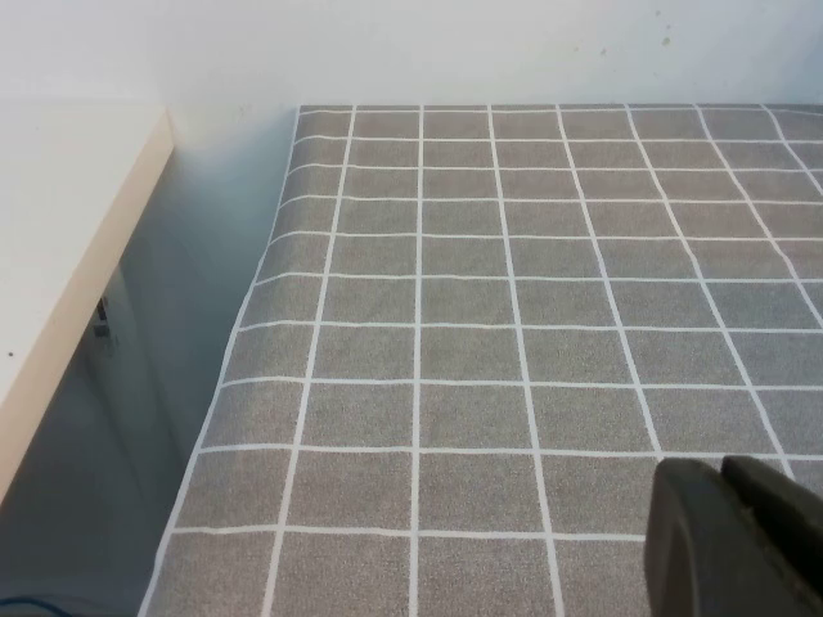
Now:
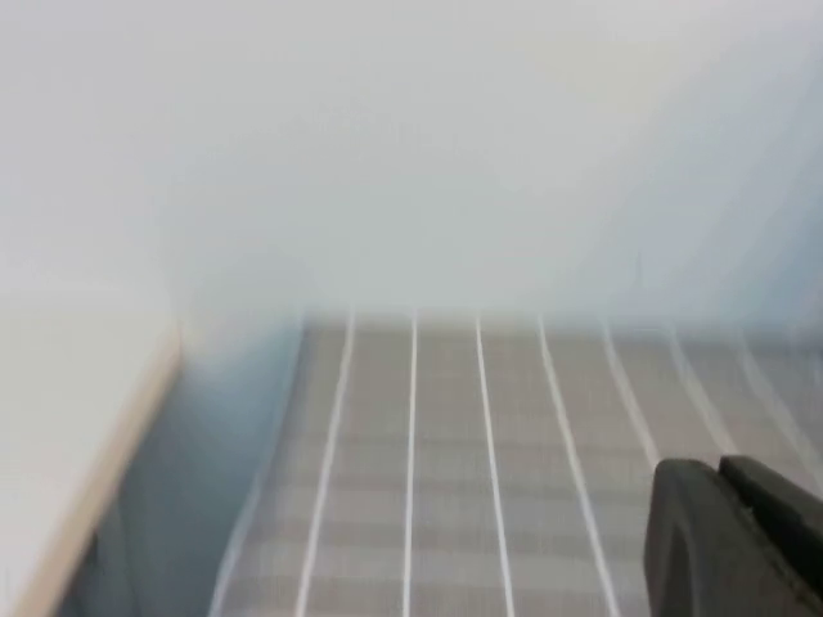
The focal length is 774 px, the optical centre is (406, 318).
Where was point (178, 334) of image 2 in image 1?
[167, 127]
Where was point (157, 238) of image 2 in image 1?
[132, 15]
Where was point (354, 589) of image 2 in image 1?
[365, 372]
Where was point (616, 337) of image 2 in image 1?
[637, 115]
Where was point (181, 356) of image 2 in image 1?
[174, 152]
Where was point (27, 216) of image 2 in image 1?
out of view
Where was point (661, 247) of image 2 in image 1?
[694, 6]
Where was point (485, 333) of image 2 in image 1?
[497, 115]
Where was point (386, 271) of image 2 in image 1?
[387, 47]
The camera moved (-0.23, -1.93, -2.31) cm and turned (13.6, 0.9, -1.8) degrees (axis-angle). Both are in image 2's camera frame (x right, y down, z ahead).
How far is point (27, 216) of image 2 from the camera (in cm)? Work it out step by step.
Same point in image 1: out of view, so can't triangulate
Depth ≈ 54.7 cm
